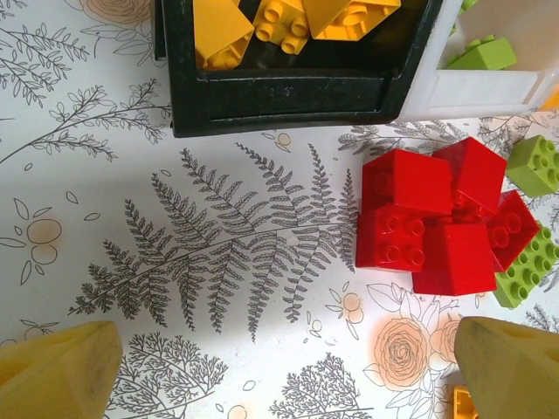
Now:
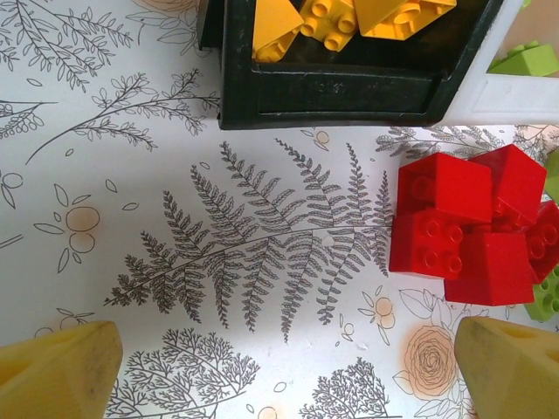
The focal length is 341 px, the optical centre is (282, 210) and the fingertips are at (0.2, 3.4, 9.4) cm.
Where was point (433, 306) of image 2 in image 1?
[402, 299]
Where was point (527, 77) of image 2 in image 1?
[480, 71]
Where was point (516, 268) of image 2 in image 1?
[479, 258]
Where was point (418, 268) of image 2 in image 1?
[382, 263]
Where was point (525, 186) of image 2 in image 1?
[485, 177]
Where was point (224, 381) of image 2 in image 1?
[192, 382]
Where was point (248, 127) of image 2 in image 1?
[204, 134]
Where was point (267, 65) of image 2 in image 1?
[215, 73]
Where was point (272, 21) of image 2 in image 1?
[221, 28]
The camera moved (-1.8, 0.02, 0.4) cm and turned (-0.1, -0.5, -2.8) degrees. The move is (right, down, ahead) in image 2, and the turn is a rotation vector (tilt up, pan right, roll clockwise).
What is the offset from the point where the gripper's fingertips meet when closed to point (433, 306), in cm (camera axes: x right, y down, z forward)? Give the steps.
Same point in image 1: (402, 299)
Lens distortion: small
With the camera's turn undone = (402, 299) rotated by (0.1, 0.5, 2.8) degrees = (401, 304)
Disparity in x = 401 − 433 = -32 px
Pixels from centre = 401 − 282 = 119 px
Depth = (focal length × move right − pixels from centre × move ahead) / disparity = (341 × (-1.8) − 119 × 0.4) / (-32) = (-613.8 − 47.6) / (-32) = -661.4 / (-32) = 20.7 cm
Right of the camera ≈ 9.3 cm
Down from the camera ≈ 5.9 cm
Offset = (right, down, depth) − fingertips = (9.3, 5.9, 20.7) − (0.2, 3.4, 9.4) = (9.1, 2.5, 11.3) cm
Would closing now pinch that exact spot? no
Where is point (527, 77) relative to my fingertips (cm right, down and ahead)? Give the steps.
Same point in image 1: (480, 71)
Lens distortion: small
With the camera's turn undone = (480, 71) rotated by (0.1, 0.5, 2.8) degrees = (491, 80)
Disparity in x = 491 − 527 = -36 px
Pixels from centre = 491 − 282 = 209 px
Depth = (focal length × move right − pixels from centre × move ahead) / disparity = (341 × (-1.8) − 209 × 0.4) / (-36) = (-613.8 − 83.6) / (-36) = -697.4 / (-36) = 19.4 cm
Right of the camera ≈ 14.1 cm
Down from the camera ≈ -7.7 cm
Offset = (right, down, depth) − fingertips = (14.1, -7.7, 19.4) − (0.2, 3.4, 9.4) = (13.9, -11.1, 10.0) cm
Would closing now pinch that exact spot? no
